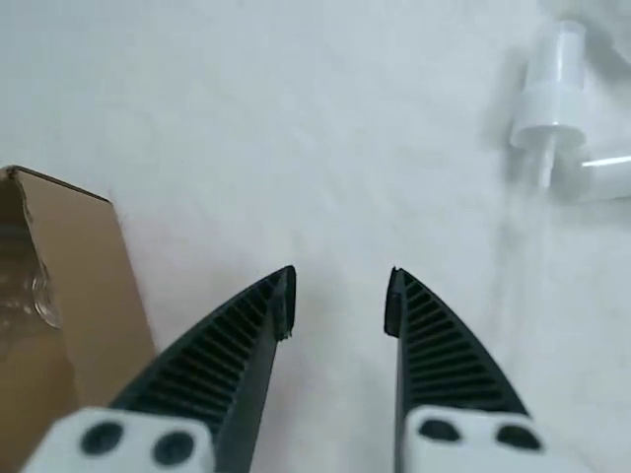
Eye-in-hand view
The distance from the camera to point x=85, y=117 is 218 mm.
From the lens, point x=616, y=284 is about 160 mm away.
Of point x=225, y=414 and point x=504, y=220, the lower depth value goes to point x=225, y=414.
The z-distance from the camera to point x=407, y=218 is 179 mm.
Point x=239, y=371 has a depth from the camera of 97 mm.
